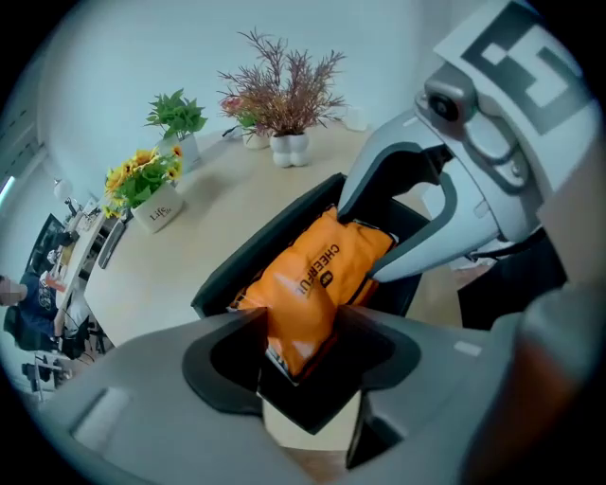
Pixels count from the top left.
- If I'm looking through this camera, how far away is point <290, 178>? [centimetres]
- The camera is 32.6 centimetres from point <290, 178>.
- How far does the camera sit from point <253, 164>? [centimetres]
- Maybe 38.0 centimetres.
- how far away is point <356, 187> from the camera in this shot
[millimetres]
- Close to 116 millimetres.
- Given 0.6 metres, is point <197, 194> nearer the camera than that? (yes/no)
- Yes.
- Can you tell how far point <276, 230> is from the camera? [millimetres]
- Looks like 130 millimetres.
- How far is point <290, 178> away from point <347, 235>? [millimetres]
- Straight line: 253 millimetres.
